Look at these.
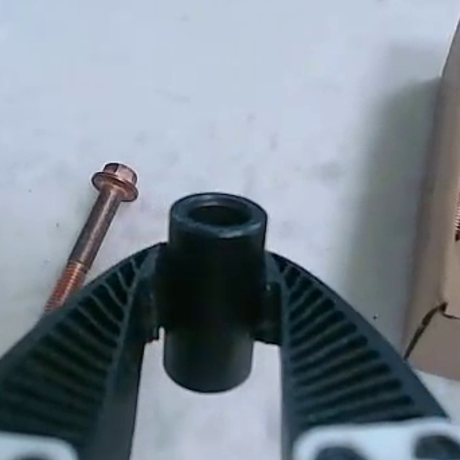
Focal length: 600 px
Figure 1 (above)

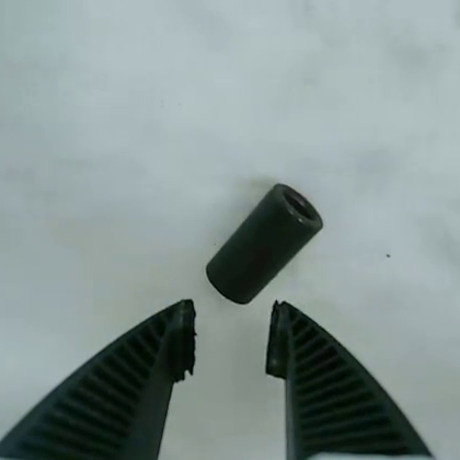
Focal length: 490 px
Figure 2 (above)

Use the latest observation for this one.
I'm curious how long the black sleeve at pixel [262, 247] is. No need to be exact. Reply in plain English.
4 cm or so.
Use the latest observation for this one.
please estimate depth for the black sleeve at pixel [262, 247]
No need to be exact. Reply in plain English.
It's 15 cm away.
